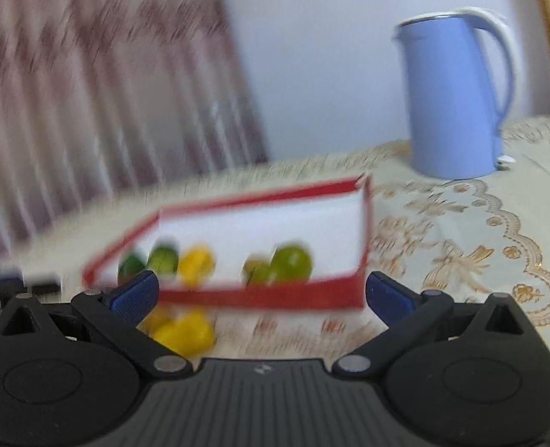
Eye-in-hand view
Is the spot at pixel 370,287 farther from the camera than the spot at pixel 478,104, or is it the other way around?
The spot at pixel 478,104
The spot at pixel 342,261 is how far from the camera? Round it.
29 cm
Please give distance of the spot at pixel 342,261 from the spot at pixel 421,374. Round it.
24 cm
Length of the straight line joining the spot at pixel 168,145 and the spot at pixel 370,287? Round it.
116 cm
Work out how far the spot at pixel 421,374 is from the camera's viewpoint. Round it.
5 cm
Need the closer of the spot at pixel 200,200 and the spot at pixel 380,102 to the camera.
The spot at pixel 200,200
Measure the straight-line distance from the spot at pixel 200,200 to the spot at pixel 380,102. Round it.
79 cm
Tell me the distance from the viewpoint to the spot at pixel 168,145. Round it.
114 cm
